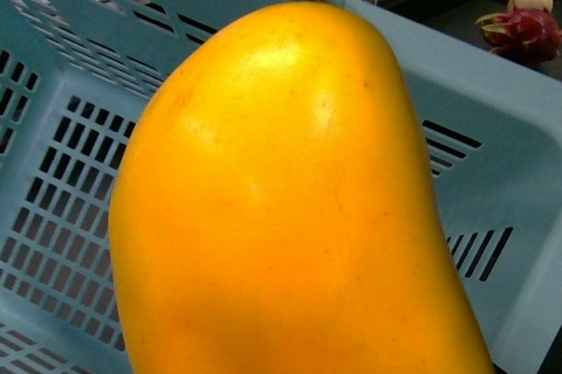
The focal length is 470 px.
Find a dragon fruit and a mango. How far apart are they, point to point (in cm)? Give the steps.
Dragon fruit: pixel (527, 37), depth ≈ 82.1 cm
Mango: pixel (309, 357), depth ≈ 6.2 cm
Difference across the image ≈ 60.0 cm
Depth difference = 82.1 - 6.2 = 75.9 cm
Distance = sqrt(difference across the image^2 + depth difference^2) = sqrt(60.0^2 + 75.9^2) = 96.8 cm
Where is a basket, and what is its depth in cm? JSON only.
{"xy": [31, 68], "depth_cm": 33.8}
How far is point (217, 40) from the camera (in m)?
0.071
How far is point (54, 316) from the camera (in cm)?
37.5
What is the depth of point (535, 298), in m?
0.146
